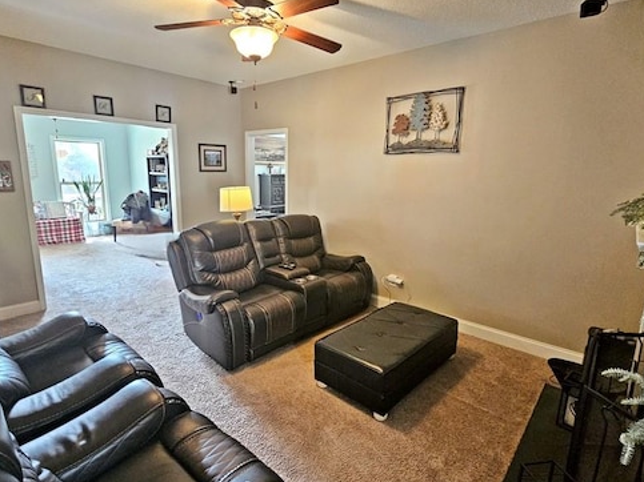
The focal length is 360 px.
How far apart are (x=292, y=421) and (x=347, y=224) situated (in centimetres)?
246

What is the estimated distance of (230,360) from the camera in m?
2.67

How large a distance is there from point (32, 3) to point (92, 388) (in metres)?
2.79

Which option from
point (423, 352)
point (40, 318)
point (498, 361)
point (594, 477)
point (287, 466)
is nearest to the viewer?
point (594, 477)

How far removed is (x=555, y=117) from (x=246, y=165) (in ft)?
13.0

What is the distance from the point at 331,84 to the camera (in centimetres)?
410

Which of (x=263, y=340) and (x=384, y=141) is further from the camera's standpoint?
(x=384, y=141)

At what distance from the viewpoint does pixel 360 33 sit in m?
3.08

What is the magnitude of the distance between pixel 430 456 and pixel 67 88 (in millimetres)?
4518

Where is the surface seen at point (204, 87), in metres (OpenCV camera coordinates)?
(-1.57, -2.06, 4.78)

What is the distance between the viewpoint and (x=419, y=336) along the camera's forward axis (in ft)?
8.35

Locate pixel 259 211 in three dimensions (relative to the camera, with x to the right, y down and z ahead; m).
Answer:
(-1.22, -0.59, 6.96)

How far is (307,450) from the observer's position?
6.52 feet

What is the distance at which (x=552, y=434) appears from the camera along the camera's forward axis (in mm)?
2069

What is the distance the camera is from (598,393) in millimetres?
1376

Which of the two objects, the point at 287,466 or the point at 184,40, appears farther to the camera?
the point at 184,40

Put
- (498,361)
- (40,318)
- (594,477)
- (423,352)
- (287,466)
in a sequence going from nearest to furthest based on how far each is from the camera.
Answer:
(594,477) → (287,466) → (423,352) → (498,361) → (40,318)

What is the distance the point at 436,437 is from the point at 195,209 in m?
4.11

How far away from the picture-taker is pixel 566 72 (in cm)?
267

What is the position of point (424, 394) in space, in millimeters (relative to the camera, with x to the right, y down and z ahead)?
(701, 1053, 2473)

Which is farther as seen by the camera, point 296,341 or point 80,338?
point 296,341

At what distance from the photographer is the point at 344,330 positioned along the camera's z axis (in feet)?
8.67

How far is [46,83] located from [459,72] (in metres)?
3.93
